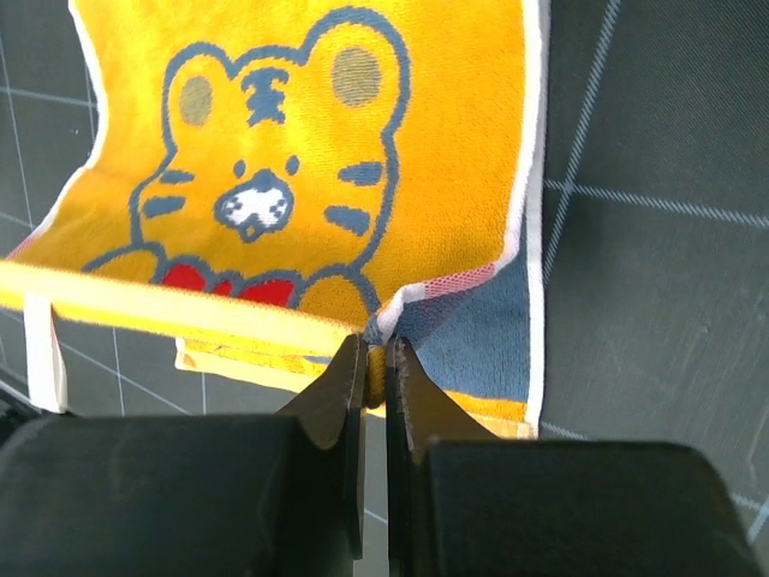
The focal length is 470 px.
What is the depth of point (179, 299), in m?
0.17
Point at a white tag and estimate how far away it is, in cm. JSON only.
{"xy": [46, 373], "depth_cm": 20.6}
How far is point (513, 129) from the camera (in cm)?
18.2
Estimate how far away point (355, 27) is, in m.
0.20
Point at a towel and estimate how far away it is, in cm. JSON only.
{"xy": [321, 159], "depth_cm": 21.7}
